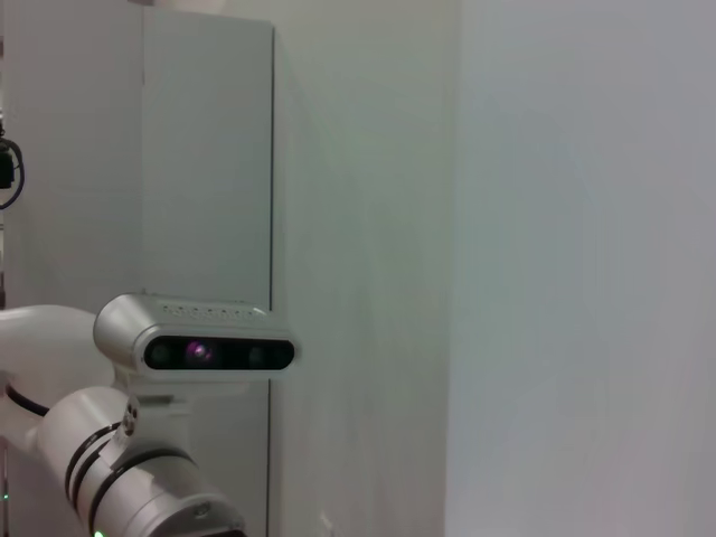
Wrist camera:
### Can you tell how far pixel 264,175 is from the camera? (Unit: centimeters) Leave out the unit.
218.6

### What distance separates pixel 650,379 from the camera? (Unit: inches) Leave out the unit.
21.2

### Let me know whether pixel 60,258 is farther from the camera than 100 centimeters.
yep

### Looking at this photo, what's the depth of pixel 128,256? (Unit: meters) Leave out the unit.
2.075

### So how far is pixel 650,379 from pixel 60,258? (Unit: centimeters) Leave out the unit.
185.5

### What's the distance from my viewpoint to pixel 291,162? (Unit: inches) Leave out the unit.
79.8

